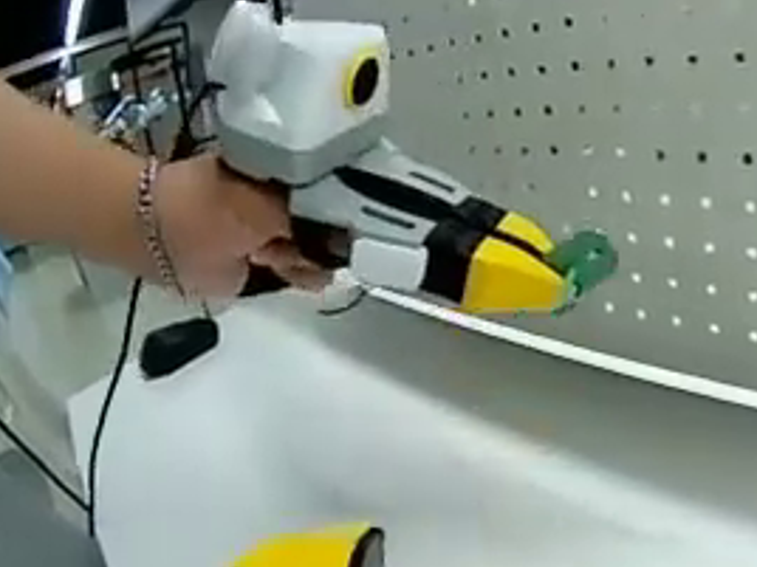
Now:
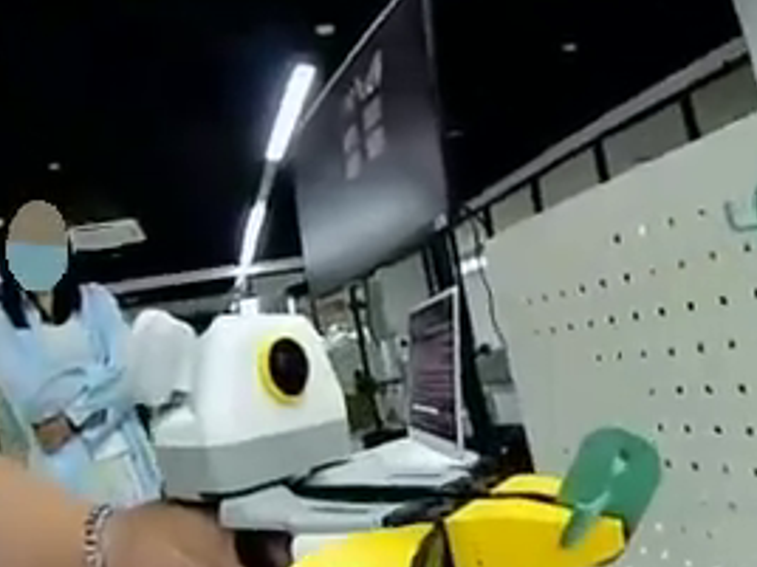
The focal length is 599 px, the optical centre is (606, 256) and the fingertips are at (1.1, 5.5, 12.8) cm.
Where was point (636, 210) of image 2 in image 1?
out of view
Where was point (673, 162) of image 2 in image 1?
out of view
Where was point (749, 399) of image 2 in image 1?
[485, 47]
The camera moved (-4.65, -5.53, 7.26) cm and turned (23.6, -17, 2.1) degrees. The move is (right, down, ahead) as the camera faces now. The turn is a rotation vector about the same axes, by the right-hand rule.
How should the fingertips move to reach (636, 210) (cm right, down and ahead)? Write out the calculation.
Same point in image 1: out of view, so can't triangulate
Estimated depth ≈ 37.9 cm
Right of the camera = (x - centre x) · depth / focal length = (636 - 606) · 37.9 / 599 = 1.9 cm
Down from the camera = (y - centre y) · depth / focal length = (210 - 256) · 37.9 / 599 = -2.9 cm
From the fingertips = (right, down, depth) - fingertips = (1.9, -2.9, 37.9) - (1.1, 5.5, 12.8) = (0.8, -8.4, 25.1) cm
Between the fingers? no
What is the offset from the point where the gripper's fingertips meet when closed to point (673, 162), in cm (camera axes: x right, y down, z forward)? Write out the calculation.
Same point in image 1: out of view, so can't triangulate
Estimated depth ≈ 34.8 cm
Right of the camera = (x - centre x) · depth / focal length = (673 - 606) · 34.8 / 599 = 3.9 cm
Down from the camera = (y - centre y) · depth / focal length = (162 - 256) · 34.8 / 599 = -5.5 cm
From the fingertips = (right, down, depth) - fingertips = (3.9, -5.5, 34.8) - (1.1, 5.5, 12.8) = (2.8, -11.0, 22.0) cm
Between the fingers? no
